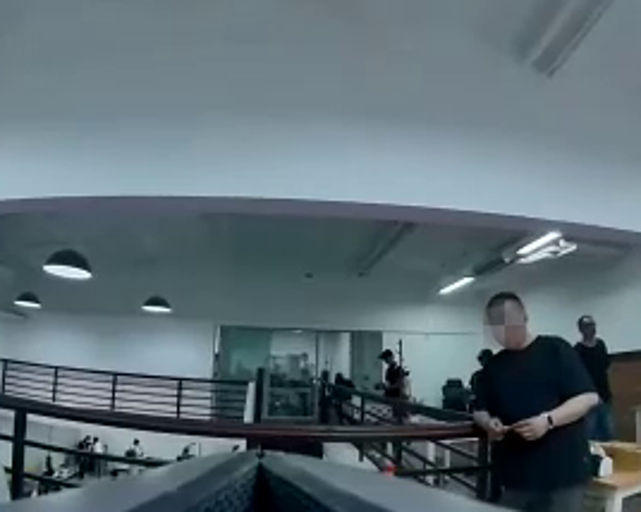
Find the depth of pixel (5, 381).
605 cm

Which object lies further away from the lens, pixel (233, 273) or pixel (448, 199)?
pixel (233, 273)

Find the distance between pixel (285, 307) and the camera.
743 cm

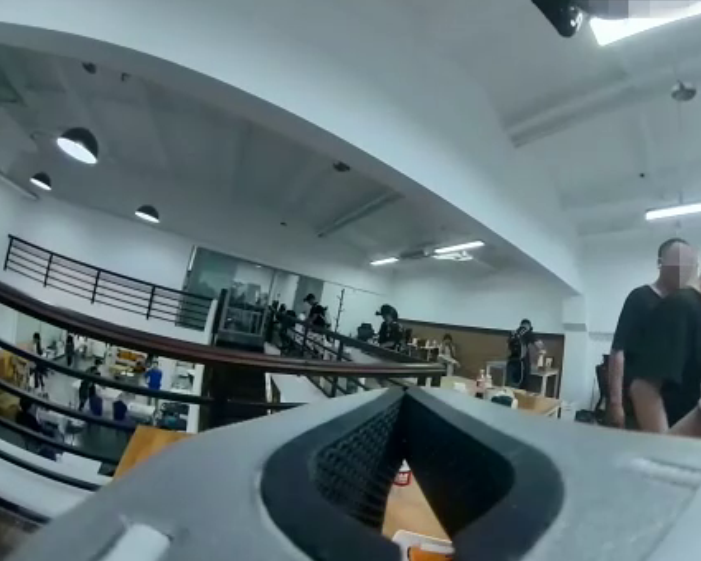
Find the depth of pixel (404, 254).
596 cm

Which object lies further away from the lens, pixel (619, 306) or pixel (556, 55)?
pixel (619, 306)

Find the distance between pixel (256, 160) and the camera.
428 cm

